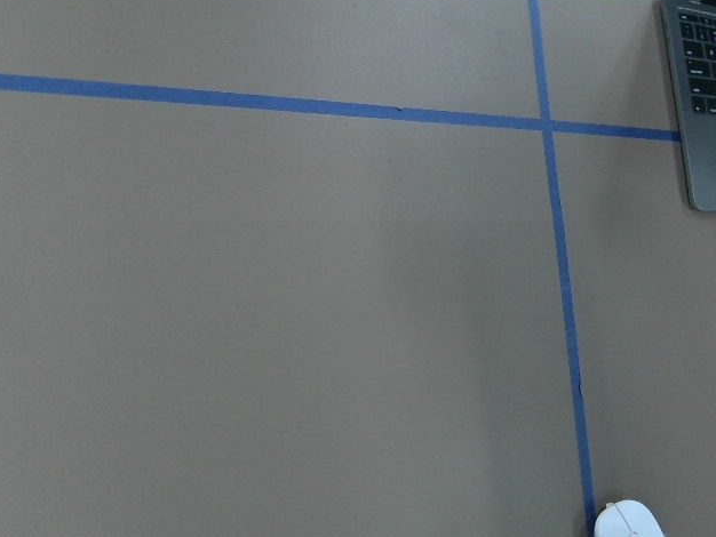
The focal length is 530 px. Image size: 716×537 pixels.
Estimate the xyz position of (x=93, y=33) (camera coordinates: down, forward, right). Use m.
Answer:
(-0.149, 0.335, -0.167)

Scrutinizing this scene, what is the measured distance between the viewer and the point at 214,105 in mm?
354

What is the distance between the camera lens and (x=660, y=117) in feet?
1.60

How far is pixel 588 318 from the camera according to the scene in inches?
16.98

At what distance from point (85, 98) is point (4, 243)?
0.329 ft

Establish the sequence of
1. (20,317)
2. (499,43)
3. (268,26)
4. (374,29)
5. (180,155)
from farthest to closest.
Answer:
(499,43), (374,29), (268,26), (180,155), (20,317)

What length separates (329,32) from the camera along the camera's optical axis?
0.39 m

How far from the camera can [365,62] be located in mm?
394

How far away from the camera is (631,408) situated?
43.4 centimetres

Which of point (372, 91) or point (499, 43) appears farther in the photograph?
point (499, 43)

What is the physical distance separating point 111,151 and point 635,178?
0.42 m

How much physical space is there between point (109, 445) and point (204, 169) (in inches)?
6.98

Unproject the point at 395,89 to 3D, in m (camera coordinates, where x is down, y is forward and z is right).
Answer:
(-0.135, 0.400, 0.028)

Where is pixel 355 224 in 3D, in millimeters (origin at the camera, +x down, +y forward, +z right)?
(-31, 375, -2)

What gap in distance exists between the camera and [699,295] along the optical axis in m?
0.47

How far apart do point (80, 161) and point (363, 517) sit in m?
0.29

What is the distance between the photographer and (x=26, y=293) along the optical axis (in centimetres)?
30.5

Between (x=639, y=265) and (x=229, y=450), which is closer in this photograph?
(x=229, y=450)

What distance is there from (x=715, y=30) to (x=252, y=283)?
20.40 inches

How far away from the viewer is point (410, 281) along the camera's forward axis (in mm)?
384

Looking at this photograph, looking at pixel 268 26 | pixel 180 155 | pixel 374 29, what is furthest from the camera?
pixel 374 29

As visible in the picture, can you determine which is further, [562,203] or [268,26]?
[562,203]

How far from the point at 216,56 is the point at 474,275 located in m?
0.24
